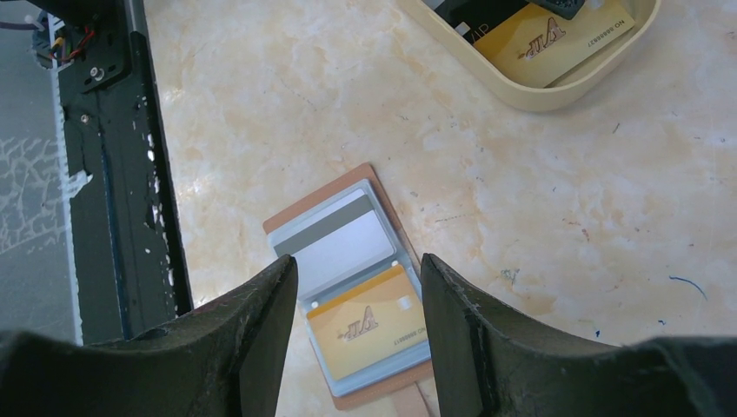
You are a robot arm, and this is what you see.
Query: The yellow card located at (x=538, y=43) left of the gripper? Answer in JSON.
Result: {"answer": false}
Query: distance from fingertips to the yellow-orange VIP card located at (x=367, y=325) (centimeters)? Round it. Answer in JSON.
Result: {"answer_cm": 13}
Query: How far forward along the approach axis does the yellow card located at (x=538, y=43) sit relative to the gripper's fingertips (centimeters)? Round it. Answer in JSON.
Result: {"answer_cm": 17}
